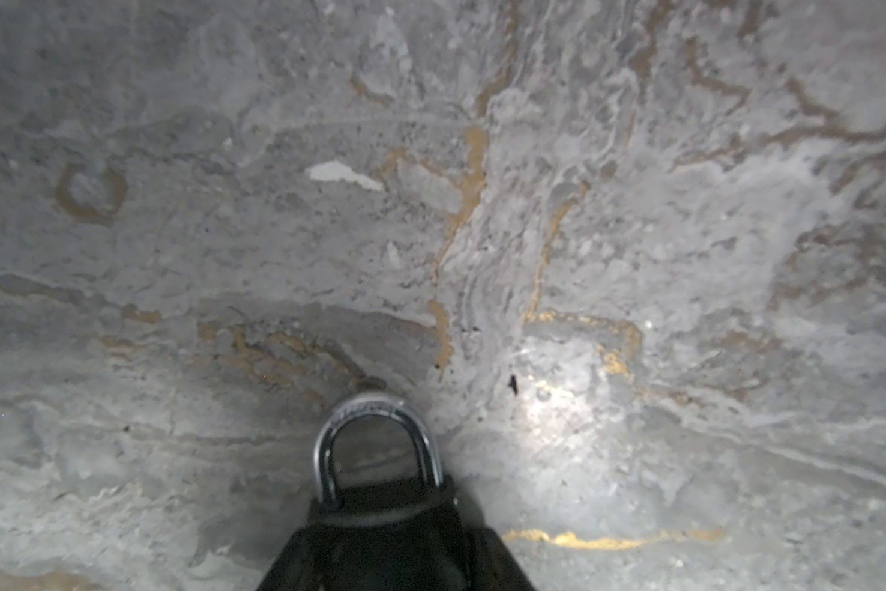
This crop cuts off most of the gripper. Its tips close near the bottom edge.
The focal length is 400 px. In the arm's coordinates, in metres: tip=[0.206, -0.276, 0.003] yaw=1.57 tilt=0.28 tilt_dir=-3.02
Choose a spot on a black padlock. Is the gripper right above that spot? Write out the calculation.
Black padlock: pixel (391, 588)
Spot straight below the gripper: (393, 560)
Offset right in the picture ≈ 0.000 m
Offset up in the picture ≈ 0.003 m
Picture right, in the arm's axes = (cos(yaw), sin(yaw)) = (cos(1.57), sin(1.57)) = (0.001, 1.000)
Picture up, in the arm's axes = (-sin(yaw), cos(yaw)) = (-1.000, 0.001)
Move = offset right * picture right + offset up * picture up = 0.000 * (0.001, 1.000) + 0.003 * (-1.000, 0.001) = (-0.003, 0.000) m
Target = tip + move = (0.206, -0.276) + (-0.003, 0.000) = (0.203, -0.276) m
Distance to move = sqrt((-0.003)^2 + 0.000^2) = 0.003 m
Lined up (within 0.02 m)? 0.003 < 0.02, so yes
